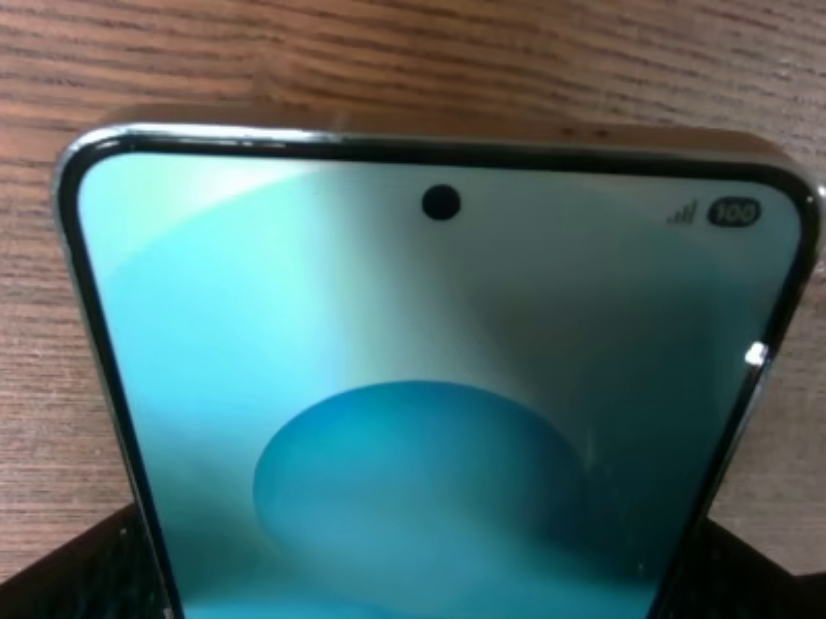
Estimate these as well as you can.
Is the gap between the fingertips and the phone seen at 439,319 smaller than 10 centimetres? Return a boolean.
true
